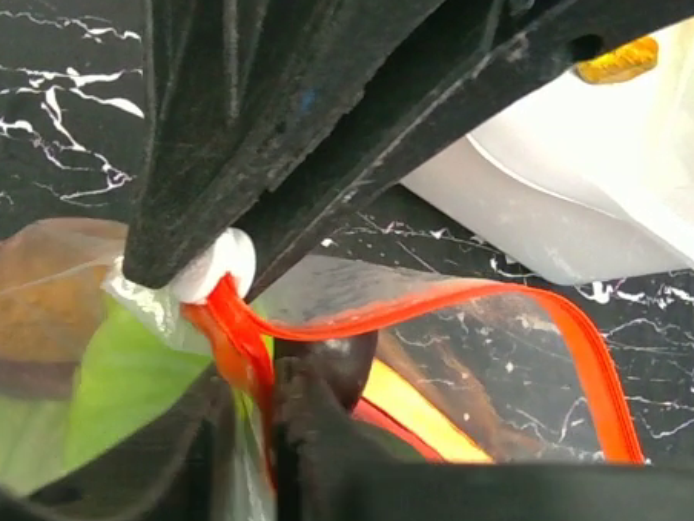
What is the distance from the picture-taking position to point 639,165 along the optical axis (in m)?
0.514

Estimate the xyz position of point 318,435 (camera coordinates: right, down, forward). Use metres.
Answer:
(-0.004, 0.025, 0.095)

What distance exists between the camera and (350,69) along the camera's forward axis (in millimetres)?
96

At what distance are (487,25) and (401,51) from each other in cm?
1.4

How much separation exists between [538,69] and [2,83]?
354mm

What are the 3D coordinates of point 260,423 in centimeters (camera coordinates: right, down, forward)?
(-1.7, 3.2, 12.9)

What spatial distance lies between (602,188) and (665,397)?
248 millimetres

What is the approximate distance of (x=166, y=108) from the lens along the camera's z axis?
116 millimetres

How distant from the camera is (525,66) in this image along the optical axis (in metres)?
0.108

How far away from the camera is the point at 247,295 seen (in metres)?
0.133

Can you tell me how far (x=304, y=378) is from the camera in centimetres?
12.6

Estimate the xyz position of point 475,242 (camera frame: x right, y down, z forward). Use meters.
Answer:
(0.088, -0.012, 0.472)

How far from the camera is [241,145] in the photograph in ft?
0.338

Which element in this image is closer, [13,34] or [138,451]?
[138,451]

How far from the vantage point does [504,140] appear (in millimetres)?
335

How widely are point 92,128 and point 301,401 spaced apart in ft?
1.066

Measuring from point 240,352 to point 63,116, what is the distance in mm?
309

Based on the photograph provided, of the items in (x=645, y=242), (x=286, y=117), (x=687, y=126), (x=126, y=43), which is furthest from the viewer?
(x=687, y=126)

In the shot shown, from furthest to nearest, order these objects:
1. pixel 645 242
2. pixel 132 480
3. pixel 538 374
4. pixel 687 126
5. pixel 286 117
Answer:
pixel 687 126, pixel 538 374, pixel 645 242, pixel 286 117, pixel 132 480

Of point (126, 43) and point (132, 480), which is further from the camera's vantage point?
point (126, 43)

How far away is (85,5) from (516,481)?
0.438 meters

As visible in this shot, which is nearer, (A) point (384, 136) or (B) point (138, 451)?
(B) point (138, 451)

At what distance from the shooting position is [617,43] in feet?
0.355
